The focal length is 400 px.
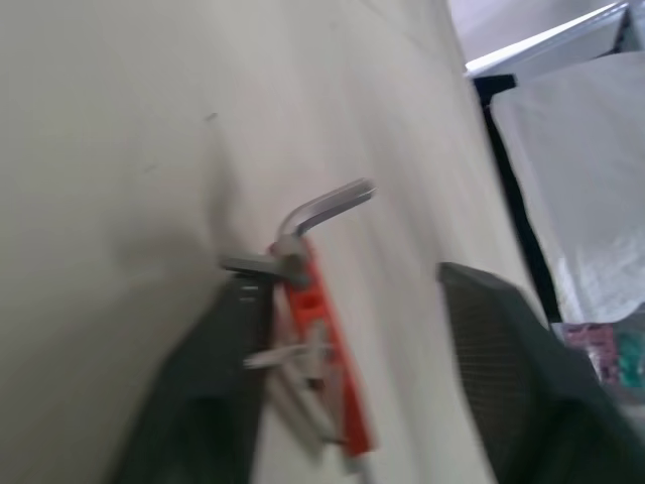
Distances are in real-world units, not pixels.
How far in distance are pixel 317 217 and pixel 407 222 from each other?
0.101 m

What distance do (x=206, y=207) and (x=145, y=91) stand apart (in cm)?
2.7

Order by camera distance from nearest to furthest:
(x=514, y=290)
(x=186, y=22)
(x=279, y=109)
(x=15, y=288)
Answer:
(x=15, y=288), (x=514, y=290), (x=186, y=22), (x=279, y=109)

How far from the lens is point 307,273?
0.316ft

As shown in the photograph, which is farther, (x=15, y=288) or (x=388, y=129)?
(x=388, y=129)

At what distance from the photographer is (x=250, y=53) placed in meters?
0.117

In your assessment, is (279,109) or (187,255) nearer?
(187,255)

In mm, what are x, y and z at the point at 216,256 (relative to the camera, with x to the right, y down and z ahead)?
(-23, 2, 86)

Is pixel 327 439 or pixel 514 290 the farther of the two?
pixel 327 439

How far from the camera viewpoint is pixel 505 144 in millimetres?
638

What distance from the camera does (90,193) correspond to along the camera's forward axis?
0.066 m

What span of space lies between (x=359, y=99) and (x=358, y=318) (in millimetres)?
104

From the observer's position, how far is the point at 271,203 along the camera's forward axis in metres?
0.105

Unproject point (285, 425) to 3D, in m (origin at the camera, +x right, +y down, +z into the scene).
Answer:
(-0.008, 0.040, 0.089)

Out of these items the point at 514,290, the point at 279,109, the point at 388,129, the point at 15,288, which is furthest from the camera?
the point at 388,129

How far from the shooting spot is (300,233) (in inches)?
3.94

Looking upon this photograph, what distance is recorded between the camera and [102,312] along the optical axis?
6.3 cm

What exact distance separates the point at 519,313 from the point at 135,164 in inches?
3.01

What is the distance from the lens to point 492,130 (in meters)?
0.657

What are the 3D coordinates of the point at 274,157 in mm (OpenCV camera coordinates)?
(-13, -25, 113)

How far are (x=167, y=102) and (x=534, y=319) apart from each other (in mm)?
86

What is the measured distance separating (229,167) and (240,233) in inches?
0.66

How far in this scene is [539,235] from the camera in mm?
623
